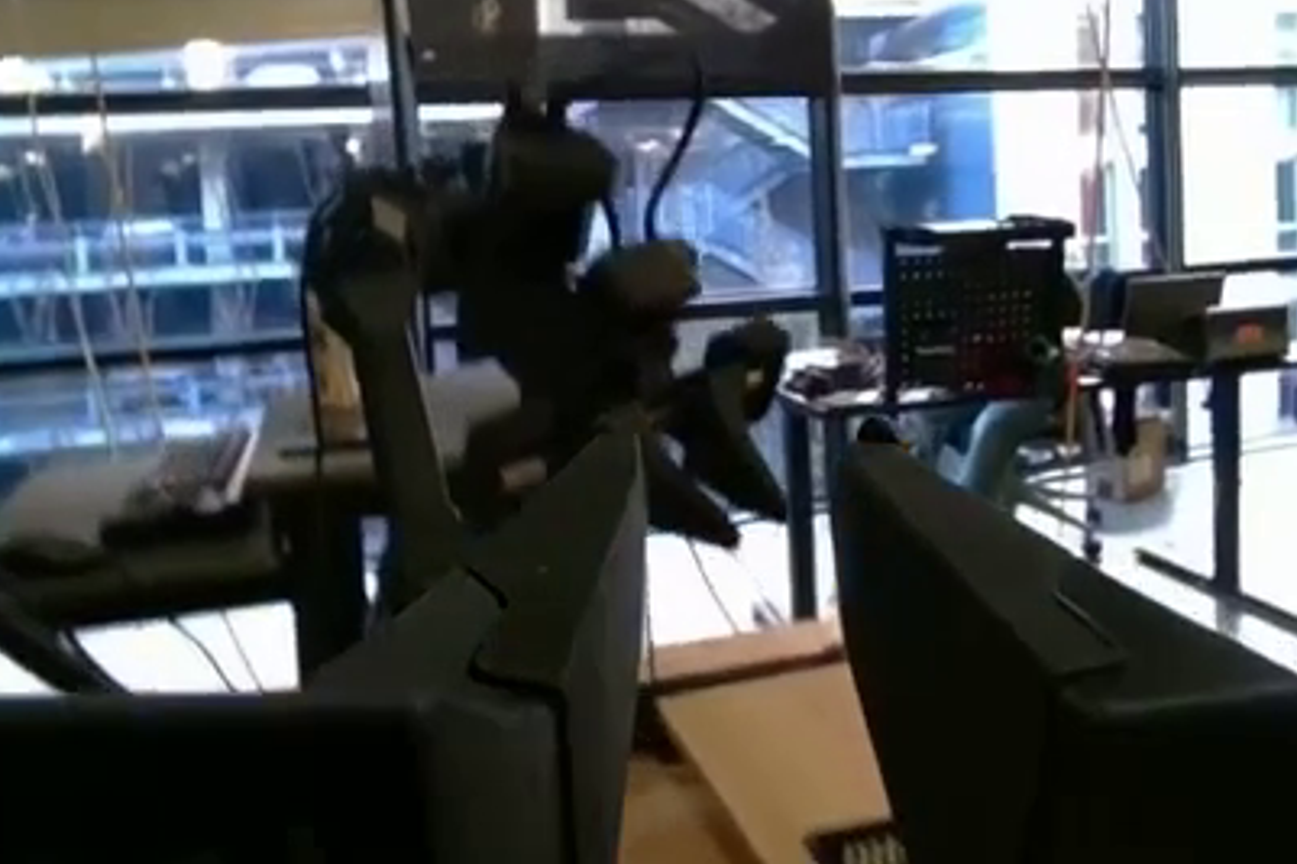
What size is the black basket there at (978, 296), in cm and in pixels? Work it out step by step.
Real span: about 42.5 cm
Endpoints: (978, 224), (978, 396)
Span in the image = 396 - 224 = 172 px
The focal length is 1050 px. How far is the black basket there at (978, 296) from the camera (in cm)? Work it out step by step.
Depth = focal length * real span / span in the image = 1050 * 42.5 / 172 = 259.4 cm
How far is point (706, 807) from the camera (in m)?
0.68
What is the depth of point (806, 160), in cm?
410.9
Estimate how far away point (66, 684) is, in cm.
65.8
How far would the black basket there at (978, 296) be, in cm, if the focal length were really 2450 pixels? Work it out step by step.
Depth = focal length * real span / span in the image = 2450 * 42.5 / 172 = 605.4 cm
